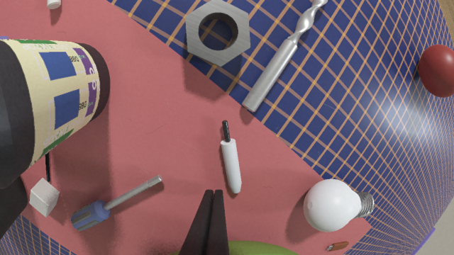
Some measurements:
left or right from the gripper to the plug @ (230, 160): right
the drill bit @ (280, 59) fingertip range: 0.10 meters
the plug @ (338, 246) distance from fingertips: 0.20 meters
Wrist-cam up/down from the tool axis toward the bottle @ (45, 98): up
